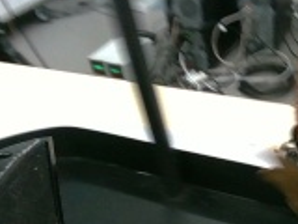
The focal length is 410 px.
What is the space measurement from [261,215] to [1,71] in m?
0.35

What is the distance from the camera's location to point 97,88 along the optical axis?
1.291 feet

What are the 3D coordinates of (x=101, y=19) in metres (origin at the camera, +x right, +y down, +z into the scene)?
(-0.246, -0.497, 2.290)

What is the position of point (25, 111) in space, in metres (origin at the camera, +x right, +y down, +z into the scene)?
(-0.107, 0.000, 0.377)

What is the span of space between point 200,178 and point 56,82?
218 mm

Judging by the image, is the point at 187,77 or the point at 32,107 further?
the point at 187,77

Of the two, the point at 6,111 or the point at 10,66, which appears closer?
the point at 6,111

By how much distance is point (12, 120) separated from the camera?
1.201 ft

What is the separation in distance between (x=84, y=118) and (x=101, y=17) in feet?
6.73

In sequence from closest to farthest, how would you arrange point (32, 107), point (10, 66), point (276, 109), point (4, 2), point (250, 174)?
point (250, 174) < point (276, 109) < point (32, 107) < point (10, 66) < point (4, 2)

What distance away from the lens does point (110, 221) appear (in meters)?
0.25

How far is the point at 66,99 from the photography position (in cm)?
38.3

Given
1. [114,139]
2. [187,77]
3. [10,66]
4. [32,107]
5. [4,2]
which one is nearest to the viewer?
[114,139]

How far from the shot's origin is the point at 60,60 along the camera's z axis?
1973 mm

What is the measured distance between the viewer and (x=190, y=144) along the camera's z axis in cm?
29.5

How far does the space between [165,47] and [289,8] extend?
57.6 centimetres

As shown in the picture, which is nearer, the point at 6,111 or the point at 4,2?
the point at 6,111

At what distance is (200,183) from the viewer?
9.91 inches

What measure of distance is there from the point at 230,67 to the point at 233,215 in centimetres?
139.9

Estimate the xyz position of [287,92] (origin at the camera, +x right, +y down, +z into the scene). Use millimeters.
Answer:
(502, -71, 1414)

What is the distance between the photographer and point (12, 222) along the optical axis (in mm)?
76

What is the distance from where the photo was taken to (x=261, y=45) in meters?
1.65

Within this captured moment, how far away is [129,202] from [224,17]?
1.47 m
